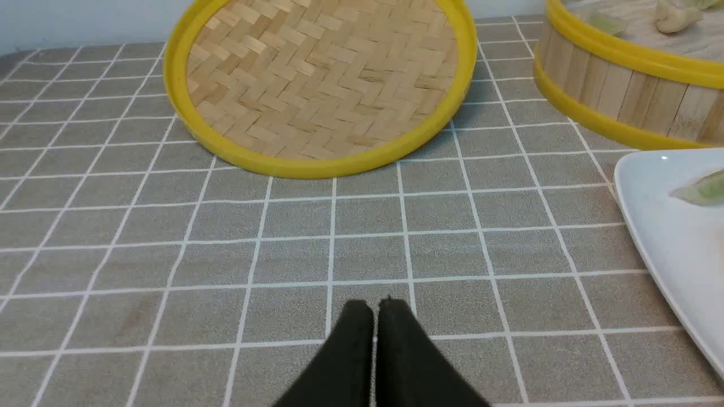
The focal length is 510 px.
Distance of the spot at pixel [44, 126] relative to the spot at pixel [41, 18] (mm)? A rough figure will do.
about 194mm

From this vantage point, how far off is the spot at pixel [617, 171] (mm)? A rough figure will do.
about 322mm

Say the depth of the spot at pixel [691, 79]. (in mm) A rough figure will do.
about 336mm

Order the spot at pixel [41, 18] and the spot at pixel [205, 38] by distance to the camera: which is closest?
the spot at pixel [205, 38]

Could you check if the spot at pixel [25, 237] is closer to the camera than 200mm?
no

